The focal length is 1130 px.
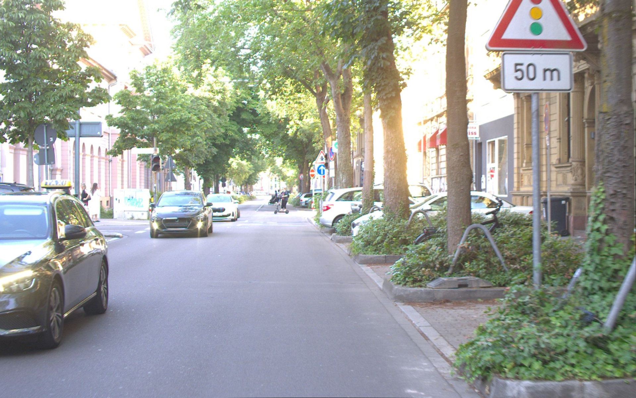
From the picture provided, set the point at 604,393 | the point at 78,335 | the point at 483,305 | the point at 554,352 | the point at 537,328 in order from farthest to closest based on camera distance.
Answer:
the point at 483,305, the point at 78,335, the point at 537,328, the point at 554,352, the point at 604,393

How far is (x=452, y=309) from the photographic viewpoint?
14.4 metres

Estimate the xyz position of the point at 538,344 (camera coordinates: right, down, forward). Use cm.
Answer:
(157, 104, 798)

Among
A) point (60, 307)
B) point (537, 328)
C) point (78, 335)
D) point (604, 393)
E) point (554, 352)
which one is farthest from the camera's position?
point (78, 335)

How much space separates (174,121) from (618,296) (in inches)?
1966

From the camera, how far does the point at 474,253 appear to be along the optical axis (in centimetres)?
1556

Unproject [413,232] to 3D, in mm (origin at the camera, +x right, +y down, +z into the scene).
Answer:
(1920, 726, 22368)

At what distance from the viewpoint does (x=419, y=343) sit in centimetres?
1132

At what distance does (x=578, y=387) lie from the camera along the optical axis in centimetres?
756

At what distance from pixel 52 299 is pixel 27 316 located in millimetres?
288

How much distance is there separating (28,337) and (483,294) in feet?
21.7

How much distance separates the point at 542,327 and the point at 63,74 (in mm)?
22108

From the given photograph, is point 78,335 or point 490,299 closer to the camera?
point 78,335

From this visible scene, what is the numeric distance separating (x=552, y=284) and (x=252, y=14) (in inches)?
761

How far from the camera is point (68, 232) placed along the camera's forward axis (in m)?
11.6

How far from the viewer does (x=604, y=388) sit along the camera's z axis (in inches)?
297

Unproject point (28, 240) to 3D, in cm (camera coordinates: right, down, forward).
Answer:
(-287, 45, 1132)

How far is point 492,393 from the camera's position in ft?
26.8

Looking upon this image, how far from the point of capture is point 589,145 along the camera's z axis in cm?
2998

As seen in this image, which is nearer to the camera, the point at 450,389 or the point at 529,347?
the point at 529,347

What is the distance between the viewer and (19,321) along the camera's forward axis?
1002 centimetres

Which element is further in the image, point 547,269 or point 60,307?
point 547,269

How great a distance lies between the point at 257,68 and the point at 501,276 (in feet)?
114
